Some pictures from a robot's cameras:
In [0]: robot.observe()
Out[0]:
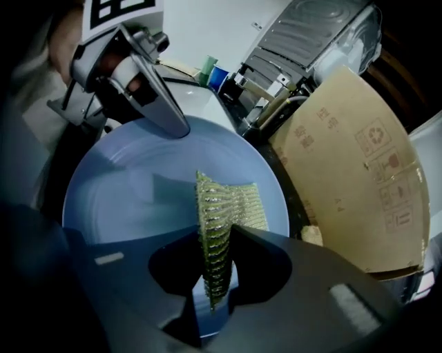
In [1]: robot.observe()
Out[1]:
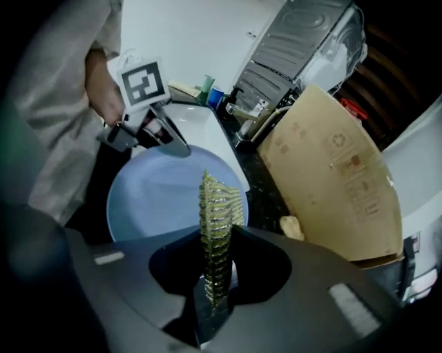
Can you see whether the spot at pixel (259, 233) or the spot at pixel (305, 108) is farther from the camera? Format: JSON {"estimate": "spot at pixel (305, 108)"}
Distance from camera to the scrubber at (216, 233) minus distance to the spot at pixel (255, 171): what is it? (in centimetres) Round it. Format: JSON {"estimate_cm": -26}
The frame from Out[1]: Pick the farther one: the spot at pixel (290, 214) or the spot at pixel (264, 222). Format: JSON {"estimate": "spot at pixel (290, 214)"}
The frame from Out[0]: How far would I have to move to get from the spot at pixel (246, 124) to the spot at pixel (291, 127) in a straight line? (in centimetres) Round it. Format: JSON {"estimate_cm": 13}
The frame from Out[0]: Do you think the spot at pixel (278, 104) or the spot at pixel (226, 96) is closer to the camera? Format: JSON {"estimate": "spot at pixel (278, 104)"}
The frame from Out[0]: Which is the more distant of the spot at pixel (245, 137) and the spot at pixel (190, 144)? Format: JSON {"estimate": "spot at pixel (245, 137)"}
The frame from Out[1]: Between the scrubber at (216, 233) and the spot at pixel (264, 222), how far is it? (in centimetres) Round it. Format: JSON {"estimate_cm": 22}
